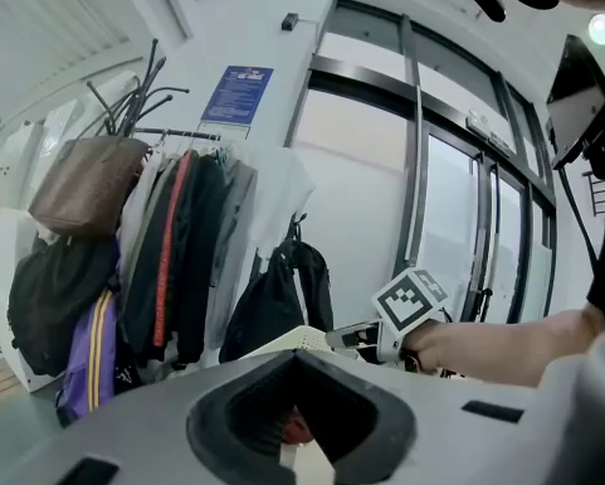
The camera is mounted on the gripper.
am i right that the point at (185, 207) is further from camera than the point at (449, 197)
No
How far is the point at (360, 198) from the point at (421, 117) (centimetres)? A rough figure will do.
The distance is about 98 cm.
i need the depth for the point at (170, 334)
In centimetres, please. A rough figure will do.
About 49 cm.
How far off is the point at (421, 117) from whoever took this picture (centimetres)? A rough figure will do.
It's about 133 cm away.
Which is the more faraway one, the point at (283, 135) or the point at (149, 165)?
That's the point at (283, 135).
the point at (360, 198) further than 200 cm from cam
No
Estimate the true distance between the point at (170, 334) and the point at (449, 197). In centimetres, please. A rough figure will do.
That's roughly 193 cm.
